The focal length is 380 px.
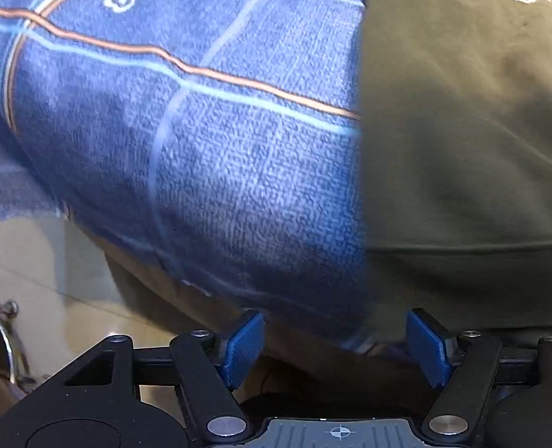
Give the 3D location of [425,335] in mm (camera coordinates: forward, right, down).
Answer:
(108, 46, 35)

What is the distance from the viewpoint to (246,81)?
9.00 inches

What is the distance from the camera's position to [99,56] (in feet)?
0.739

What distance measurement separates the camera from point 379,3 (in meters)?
0.278

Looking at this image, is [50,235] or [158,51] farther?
[50,235]

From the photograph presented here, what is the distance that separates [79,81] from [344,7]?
22.6cm

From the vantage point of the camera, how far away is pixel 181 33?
24.7 centimetres

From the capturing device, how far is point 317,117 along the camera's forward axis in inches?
8.73

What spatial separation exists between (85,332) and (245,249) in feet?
2.553

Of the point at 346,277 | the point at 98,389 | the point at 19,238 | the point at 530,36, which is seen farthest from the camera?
the point at 19,238

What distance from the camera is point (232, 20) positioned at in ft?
0.861

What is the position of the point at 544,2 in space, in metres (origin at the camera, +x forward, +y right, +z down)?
(0.356, 0.356, -0.317)

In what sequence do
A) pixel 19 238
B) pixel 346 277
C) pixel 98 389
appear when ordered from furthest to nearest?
pixel 19 238 > pixel 346 277 > pixel 98 389

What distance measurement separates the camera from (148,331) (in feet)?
2.735

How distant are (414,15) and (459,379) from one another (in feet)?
1.003

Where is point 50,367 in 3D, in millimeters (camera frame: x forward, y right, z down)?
(761, -569, 341)

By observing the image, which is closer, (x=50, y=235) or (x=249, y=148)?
(x=249, y=148)

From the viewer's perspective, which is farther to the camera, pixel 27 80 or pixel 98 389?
pixel 27 80

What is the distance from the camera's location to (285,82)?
233mm

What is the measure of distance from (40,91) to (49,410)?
0.239 m

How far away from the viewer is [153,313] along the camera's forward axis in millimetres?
855

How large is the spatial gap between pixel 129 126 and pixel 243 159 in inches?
3.04

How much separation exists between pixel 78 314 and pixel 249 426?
0.921 m
